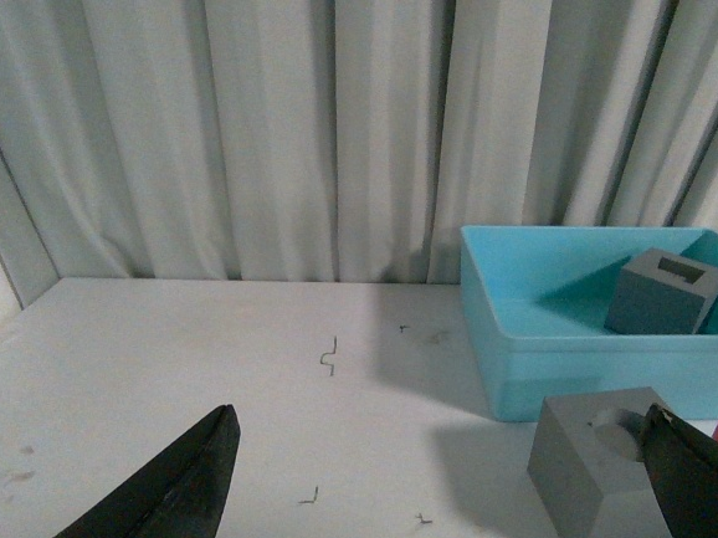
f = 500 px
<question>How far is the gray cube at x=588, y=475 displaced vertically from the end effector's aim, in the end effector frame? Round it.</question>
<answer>18 centimeters down.</answer>
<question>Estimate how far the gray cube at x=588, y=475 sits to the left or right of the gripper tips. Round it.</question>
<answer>12 centimeters right.</answer>
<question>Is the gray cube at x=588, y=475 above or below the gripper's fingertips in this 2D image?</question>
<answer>Below.</answer>
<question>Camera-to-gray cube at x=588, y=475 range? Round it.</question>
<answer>31 centimeters.</answer>
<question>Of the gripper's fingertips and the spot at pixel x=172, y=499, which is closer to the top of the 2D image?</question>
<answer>The gripper's fingertips.</answer>
